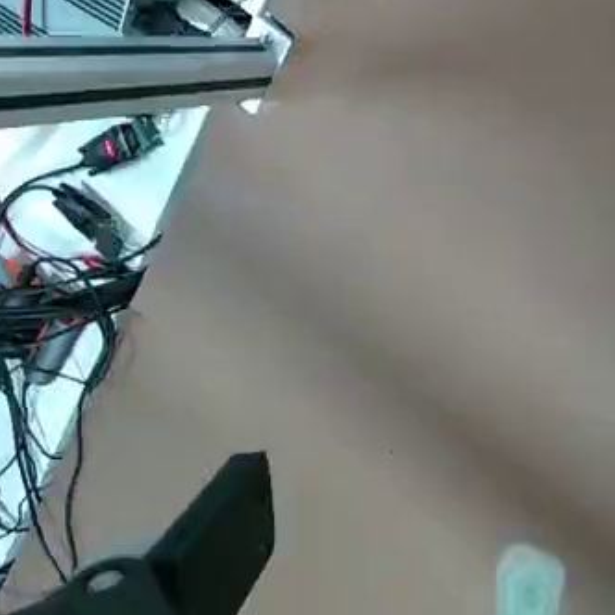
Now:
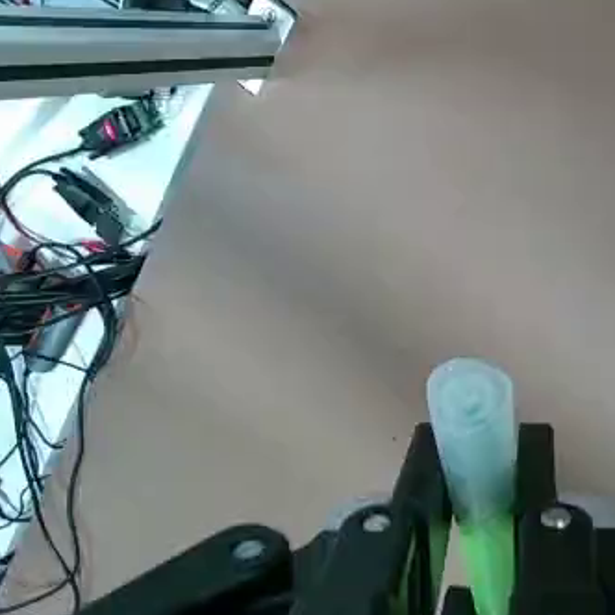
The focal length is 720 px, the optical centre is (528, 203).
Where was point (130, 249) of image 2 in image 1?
[129, 263]
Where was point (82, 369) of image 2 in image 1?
[80, 381]
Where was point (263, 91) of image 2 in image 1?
[261, 111]
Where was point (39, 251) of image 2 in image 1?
[39, 265]
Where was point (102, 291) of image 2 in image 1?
[101, 306]
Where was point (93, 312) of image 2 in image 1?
[92, 326]
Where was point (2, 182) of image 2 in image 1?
[3, 197]
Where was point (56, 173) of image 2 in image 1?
[56, 188]
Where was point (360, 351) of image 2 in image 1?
[355, 366]
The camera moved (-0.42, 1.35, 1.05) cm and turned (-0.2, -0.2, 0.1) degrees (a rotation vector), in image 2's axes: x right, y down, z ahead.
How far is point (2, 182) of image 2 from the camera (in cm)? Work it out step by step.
In image 1: (3, 197)
Lens distortion: too large to triangulate
Depth by eye ≈ 73.4 cm
